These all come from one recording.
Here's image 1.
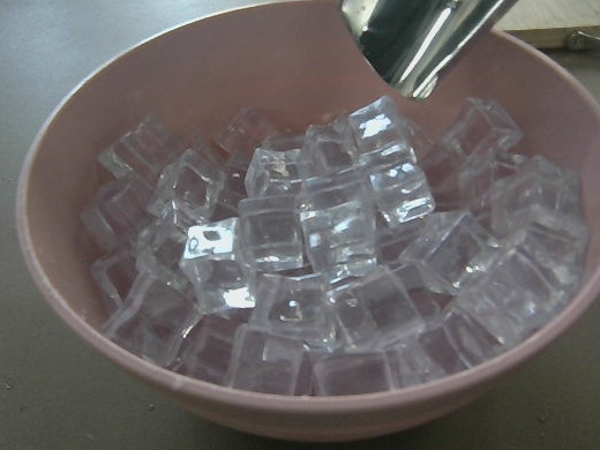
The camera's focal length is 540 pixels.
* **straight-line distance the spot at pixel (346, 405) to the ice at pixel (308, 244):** 0.086 metres
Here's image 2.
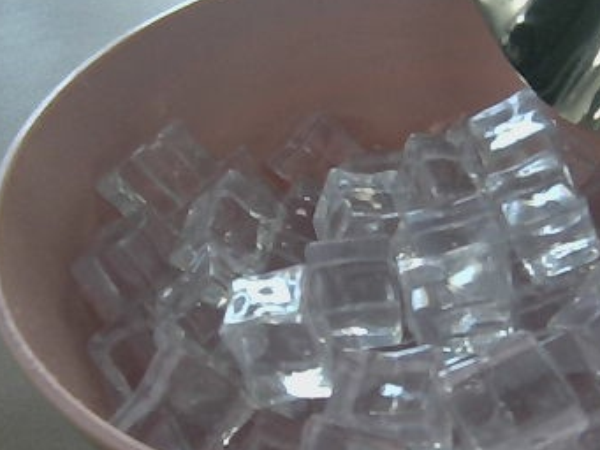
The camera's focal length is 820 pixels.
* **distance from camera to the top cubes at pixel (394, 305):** 0.200 metres
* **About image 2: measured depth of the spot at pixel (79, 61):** 0.443 metres
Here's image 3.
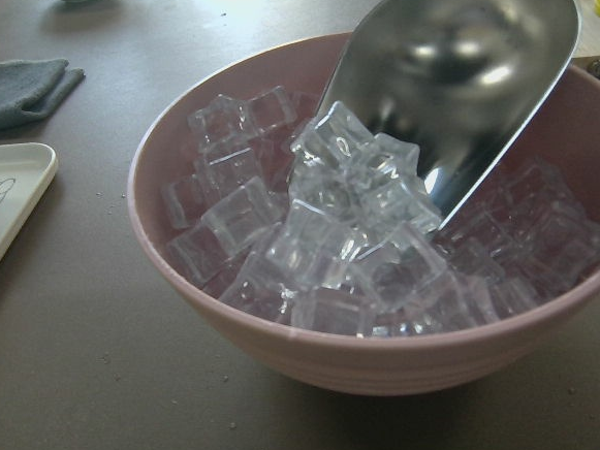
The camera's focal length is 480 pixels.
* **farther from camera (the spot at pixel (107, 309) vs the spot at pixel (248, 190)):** The spot at pixel (107, 309)
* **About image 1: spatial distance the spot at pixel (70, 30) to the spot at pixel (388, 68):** 0.345 metres
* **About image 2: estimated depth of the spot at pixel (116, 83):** 0.240 metres
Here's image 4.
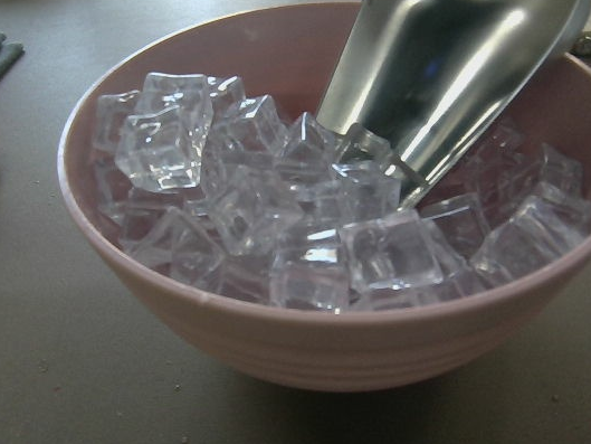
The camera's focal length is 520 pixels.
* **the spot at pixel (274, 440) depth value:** 0.205 metres
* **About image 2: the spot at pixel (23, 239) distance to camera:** 0.199 metres
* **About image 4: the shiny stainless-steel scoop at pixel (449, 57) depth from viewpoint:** 0.211 metres
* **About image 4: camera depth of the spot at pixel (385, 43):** 0.225 metres
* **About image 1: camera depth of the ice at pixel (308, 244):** 0.200 metres
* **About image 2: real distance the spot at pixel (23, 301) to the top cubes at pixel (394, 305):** 0.086 metres
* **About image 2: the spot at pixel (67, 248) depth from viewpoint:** 0.217 metres
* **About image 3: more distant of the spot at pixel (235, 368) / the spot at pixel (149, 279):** The spot at pixel (149, 279)
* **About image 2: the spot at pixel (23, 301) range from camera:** 0.185 metres
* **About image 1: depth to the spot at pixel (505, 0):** 0.190 metres
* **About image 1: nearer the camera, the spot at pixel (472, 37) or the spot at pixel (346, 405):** The spot at pixel (346, 405)
